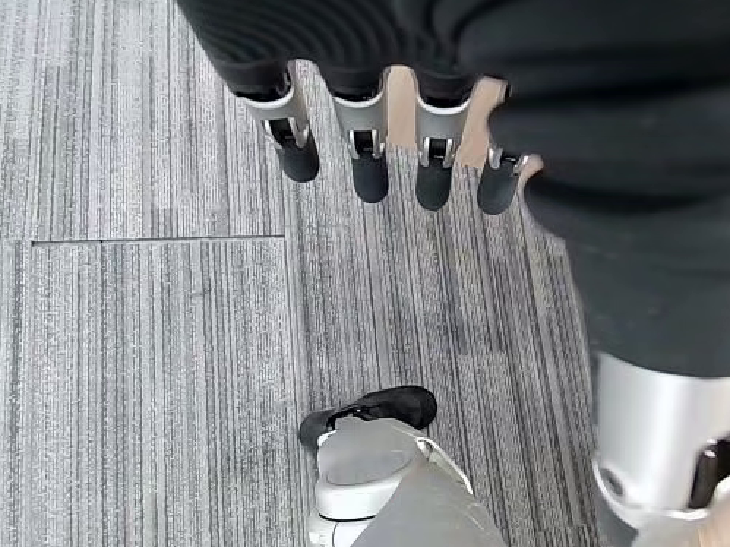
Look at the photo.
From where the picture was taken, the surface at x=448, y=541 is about 0.164 metres away.
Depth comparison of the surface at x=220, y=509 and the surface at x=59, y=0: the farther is the surface at x=59, y=0.
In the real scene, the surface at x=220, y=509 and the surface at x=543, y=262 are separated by 0.559 metres, point to point.
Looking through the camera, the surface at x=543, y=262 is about 0.684 metres away.
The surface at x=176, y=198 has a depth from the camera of 0.645 metres.
